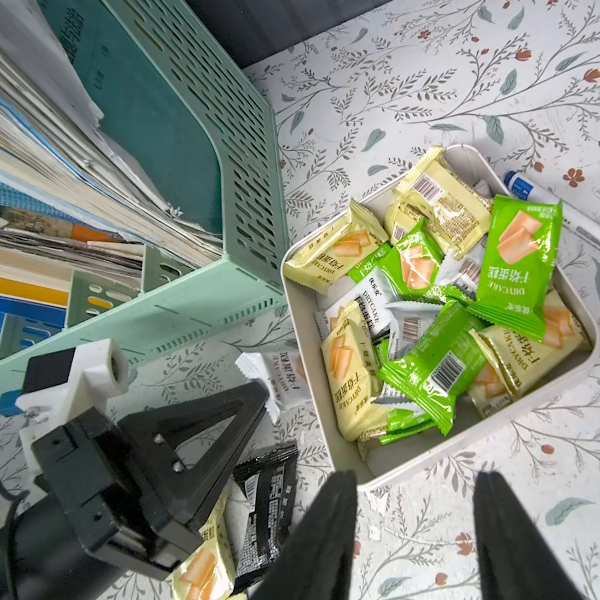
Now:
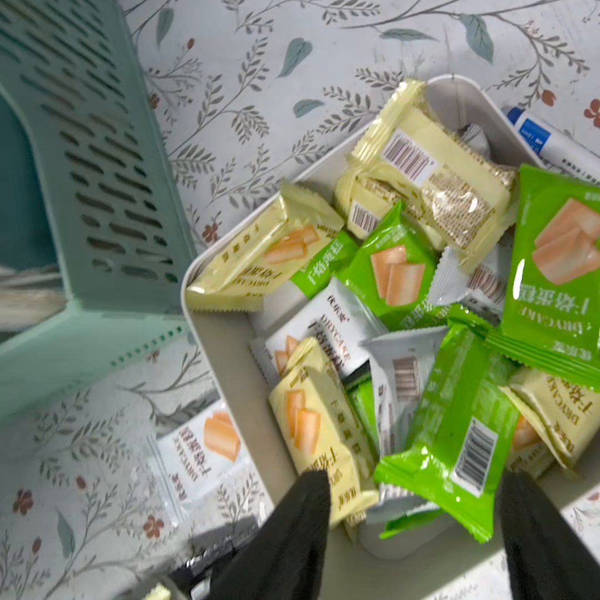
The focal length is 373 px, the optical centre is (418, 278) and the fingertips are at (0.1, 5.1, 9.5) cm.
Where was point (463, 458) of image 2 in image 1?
[438, 370]
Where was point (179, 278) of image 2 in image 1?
[278, 267]
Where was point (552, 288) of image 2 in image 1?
[507, 267]
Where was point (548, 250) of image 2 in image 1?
[506, 243]
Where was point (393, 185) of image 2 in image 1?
[419, 209]
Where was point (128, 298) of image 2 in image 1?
[251, 265]
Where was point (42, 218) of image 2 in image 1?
[219, 210]
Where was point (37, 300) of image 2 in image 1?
[209, 250]
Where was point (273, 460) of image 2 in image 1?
[318, 388]
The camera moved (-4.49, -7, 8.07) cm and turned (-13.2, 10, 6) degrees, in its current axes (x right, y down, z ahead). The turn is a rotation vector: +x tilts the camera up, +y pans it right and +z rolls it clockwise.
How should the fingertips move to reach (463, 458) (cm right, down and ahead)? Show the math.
In image 1: (438, 370)
Lens distortion: small
Without the rotation = (438, 370) rotated by (13.2, -10, -6) degrees = (378, 283)
Shift in y = 283 - 458 = -175 px
Pixels from centre = 283 - 278 = 5 px
Depth = (focal length × move down - pixels from centre × move ahead) / shift = (373 × (-7) - 5 × 8.07) / (-175) = (-2611 - 40.35) / (-175) = -2651.35 / (-175) = 15.2 cm
Right of the camera ≈ 1.8 cm
Down from the camera ≈ 6.8 cm
From the fingertips = (right, down, depth) - fingertips = (1.8, 6.8, 15.2) - (0.1, 5.1, 9.5) = (1.7, 1.7, 5.7) cm
Would the fingertips close on that exact spot? no
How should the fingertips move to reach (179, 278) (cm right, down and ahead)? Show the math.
In image 1: (278, 267)
Lens distortion: small
Without the rotation = (278, 267) rotated by (13.2, -10, -6) degrees = (186, 194)
Shift in y = 194 - 278 = -84 px
Pixels from centre = 194 - 278 = -84 px
Depth = (focal length × move down - pixels from centre × move ahead) / shift = (373 × (-7) - (-84) × 8.07) / (-84) = (-2611 - (-677.88)) / (-84) = -1933.12 / (-84) = 23.0 cm
Right of the camera = (x - centre x) × depth / focal length = (179 - 418) × 23.0 / 373 = -14.7 cm
Down from the camera = (y - centre y) × depth / focal length = (278 - 278) × 23.0 / 373 = 0.0 cm
From the fingertips = (right, down, depth) - fingertips = (-14.7, 0.0, 23.0) - (0.1, 5.1, 9.5) = (-14.8, -5.1, 13.5) cm
Would the fingertips close on that exact spot? no
